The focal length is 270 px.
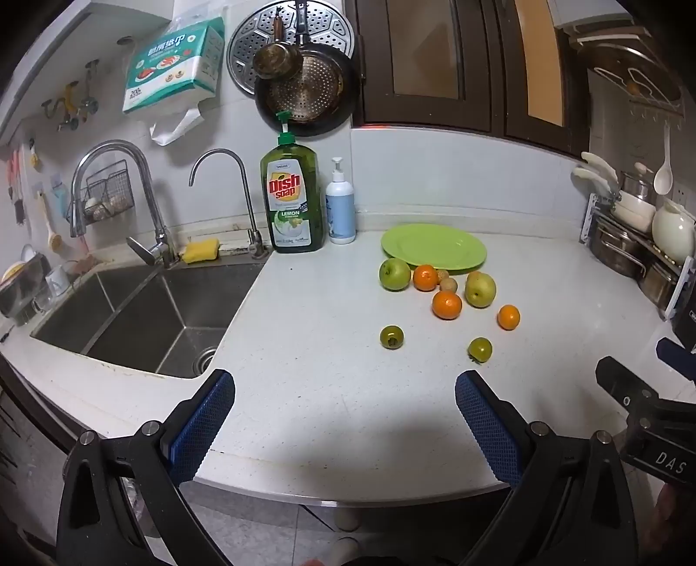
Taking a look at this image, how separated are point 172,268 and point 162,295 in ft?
0.27

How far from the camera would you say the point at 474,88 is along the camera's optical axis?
468mm

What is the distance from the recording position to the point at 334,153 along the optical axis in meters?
0.55

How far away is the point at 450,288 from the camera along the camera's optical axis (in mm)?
391

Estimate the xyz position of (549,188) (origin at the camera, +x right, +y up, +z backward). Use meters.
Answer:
(0.567, 0.297, -0.534)

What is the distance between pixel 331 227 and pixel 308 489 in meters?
0.49

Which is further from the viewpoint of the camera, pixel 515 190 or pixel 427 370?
pixel 515 190

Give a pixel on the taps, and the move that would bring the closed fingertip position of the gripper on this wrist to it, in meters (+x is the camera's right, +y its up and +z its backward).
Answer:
(143,174), offset (-0.492, 0.331, -0.335)

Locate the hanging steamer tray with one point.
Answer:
(260, 39)

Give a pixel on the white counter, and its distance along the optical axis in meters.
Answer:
(330,392), 0.270 meters

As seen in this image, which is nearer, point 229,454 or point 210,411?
point 210,411

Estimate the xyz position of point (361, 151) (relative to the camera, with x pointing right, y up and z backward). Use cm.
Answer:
(3.8, 32.5, -54.1)

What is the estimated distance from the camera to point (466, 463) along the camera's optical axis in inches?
7.39

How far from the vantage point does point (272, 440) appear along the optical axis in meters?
0.22

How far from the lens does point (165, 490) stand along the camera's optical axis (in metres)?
0.04

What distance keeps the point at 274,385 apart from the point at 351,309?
16.0 centimetres

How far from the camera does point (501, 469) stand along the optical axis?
0.202ft

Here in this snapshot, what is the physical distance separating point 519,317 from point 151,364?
2.559 feet

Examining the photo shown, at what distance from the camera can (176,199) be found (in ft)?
1.99

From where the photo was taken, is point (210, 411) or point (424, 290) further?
point (424, 290)
